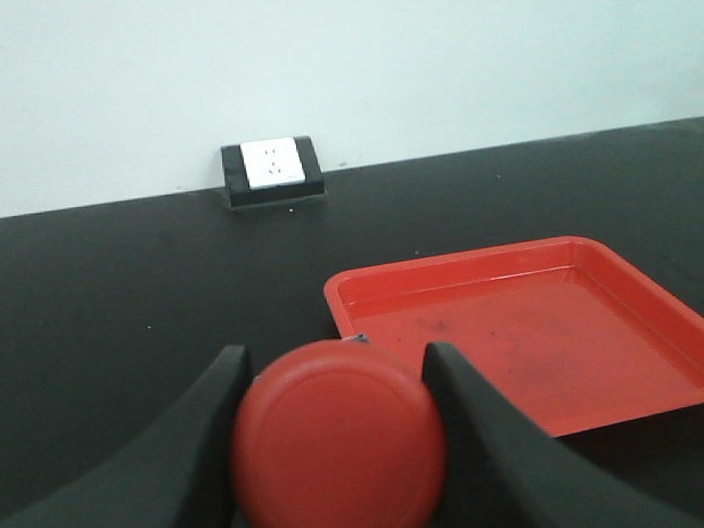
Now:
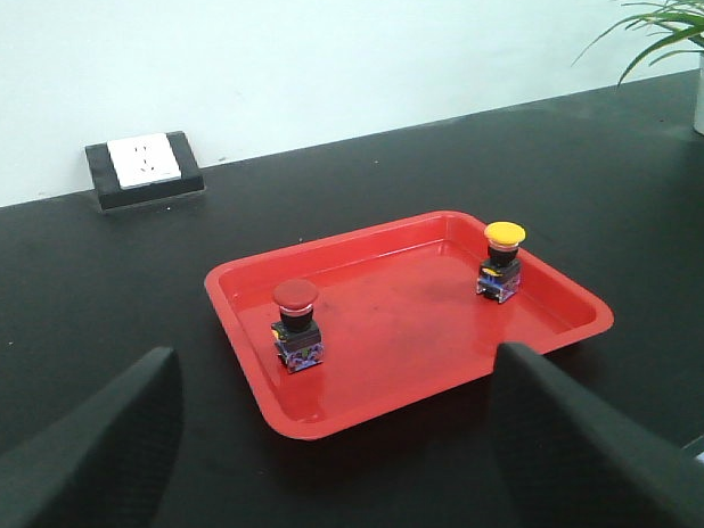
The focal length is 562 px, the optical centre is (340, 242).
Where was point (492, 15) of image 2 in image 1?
[640, 26]
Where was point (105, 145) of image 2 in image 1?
[238, 146]
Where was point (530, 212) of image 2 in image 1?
[671, 244]
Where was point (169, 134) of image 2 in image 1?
[296, 139]
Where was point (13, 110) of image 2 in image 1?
[162, 110]
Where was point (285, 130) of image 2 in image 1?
[407, 138]
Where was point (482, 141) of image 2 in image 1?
[617, 161]
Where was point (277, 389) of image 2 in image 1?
hidden
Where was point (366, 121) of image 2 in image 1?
[490, 132]
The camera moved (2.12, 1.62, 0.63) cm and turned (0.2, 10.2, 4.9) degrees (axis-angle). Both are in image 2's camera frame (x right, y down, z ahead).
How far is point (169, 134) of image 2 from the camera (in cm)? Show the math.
Match in image 1: (296, 139)
Lens distortion: small
With the camera's turn undone = (296, 139) rotated by (-0.2, -10.2, -4.9) degrees = (184, 146)
Parallax in x = 184 - 169 = 15 px
Pixels from centre = 184 - 340 = -156 px
Depth = (focal length × move right - pixels from centre × move ahead) / parallax = (562 × 2.12 - (-156) × 0.63) / 15 = (1191.44 - (-98.28)) / 15 = 1289.72 / 15 = 86.0 cm
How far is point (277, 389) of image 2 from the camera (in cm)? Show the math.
Match in image 1: hidden, so can't triangulate
Estimated depth ≈ 47.5 cm
